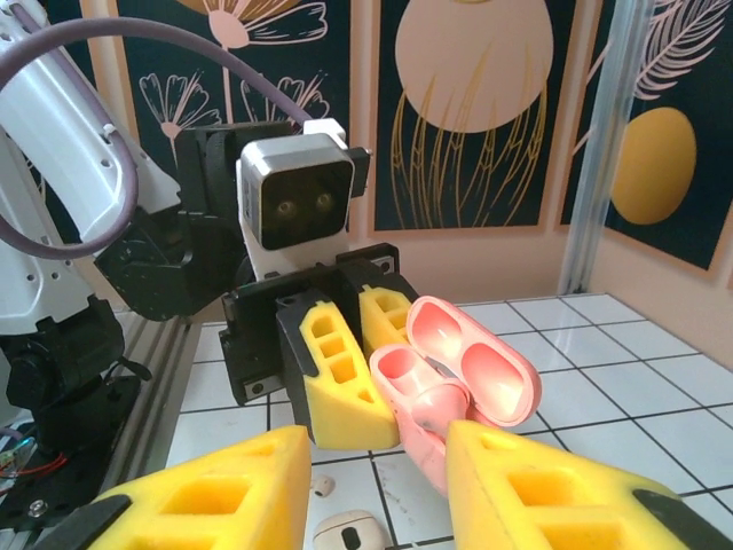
How much farther forward along the gripper's pointing direction is the case at column 471, row 371 than the fingertips? (in centimetres) Just the number. -> 4.8
left or right of the jaws: the case at column 471, row 371 -> right
